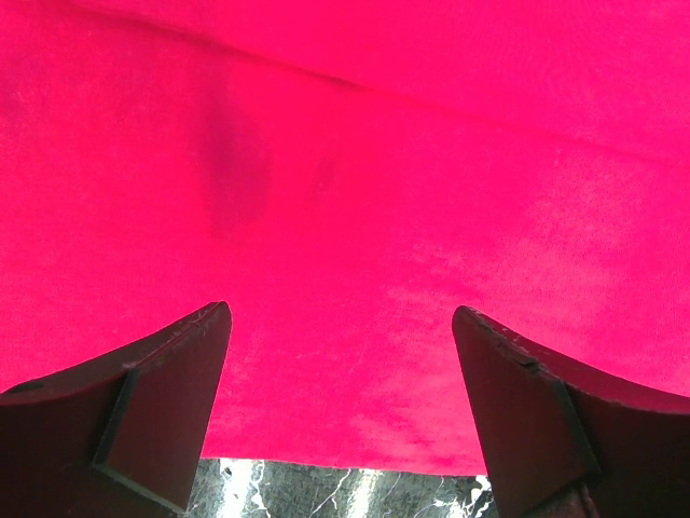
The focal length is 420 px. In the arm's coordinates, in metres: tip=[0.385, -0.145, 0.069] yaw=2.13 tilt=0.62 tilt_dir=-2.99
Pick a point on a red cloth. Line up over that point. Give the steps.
Red cloth: at (356, 169)
Spot straight below the gripper: (310, 269)
Offset right in the picture: about 0.022 m
Offset up in the picture: about 0.046 m
Picture right, in the arm's axes = (cos(yaw), sin(yaw)) = (cos(2.13), sin(2.13)) = (-0.531, 0.848)
Picture up, in the arm's axes = (-sin(yaw), cos(yaw)) = (-0.848, -0.531)
Move = offset right * picture right + offset up * picture up = 0.022 * (-0.531, 0.848) + 0.046 * (-0.848, -0.531) = (-0.051, -0.006) m
New position = tip + move = (0.385, -0.145) + (-0.051, -0.006) = (0.334, -0.151) m
Distance to move = sqrt((-0.051)^2 + (-0.006)^2) = 0.051 m
Lined up already (within 0.02 m)? 0.051 >= 0.02, so no
